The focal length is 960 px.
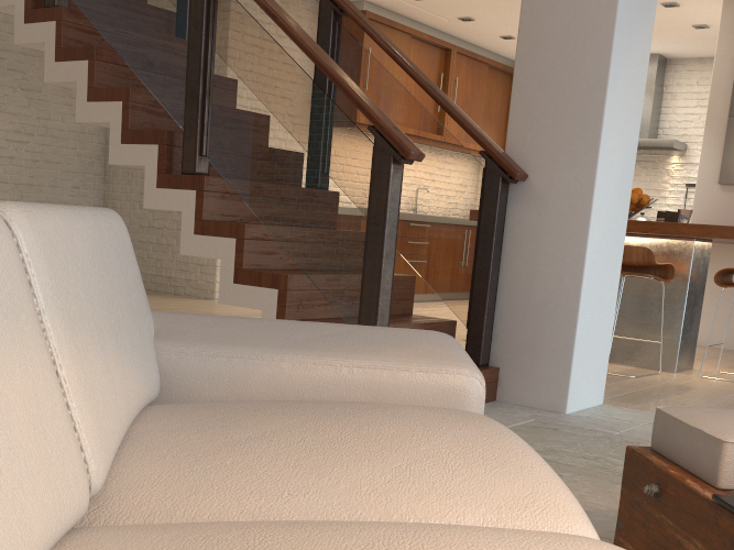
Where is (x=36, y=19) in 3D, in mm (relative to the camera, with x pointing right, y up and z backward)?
(-1626, 1247, -4842)

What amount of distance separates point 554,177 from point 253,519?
341 cm

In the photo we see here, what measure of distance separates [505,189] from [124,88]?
1.80 meters

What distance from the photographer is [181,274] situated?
29.0 ft

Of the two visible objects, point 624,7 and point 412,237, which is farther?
point 412,237

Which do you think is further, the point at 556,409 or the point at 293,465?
the point at 556,409

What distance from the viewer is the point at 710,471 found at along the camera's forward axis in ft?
6.33

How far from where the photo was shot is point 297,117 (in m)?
3.98

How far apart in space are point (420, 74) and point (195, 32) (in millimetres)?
1085

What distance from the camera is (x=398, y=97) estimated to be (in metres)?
4.77

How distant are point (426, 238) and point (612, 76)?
108 cm

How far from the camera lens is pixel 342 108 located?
16.3 feet

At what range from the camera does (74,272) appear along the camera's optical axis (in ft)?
4.44

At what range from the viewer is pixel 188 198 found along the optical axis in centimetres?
426

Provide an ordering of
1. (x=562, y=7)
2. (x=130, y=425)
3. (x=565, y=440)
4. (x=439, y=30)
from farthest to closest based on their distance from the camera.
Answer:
1. (x=439, y=30)
2. (x=562, y=7)
3. (x=565, y=440)
4. (x=130, y=425)

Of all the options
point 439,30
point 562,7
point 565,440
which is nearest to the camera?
point 565,440

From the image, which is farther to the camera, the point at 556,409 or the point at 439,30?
the point at 439,30

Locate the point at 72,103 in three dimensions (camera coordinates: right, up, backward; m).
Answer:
(-2.74, 1.57, -9.04)

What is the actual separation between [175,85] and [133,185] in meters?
5.00

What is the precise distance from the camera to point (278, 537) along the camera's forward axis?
1010 millimetres

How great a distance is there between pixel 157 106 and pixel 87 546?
3.85m

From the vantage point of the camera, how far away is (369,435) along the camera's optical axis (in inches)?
58.7

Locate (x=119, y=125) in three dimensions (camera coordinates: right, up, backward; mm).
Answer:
(-1147, 683, -4510)
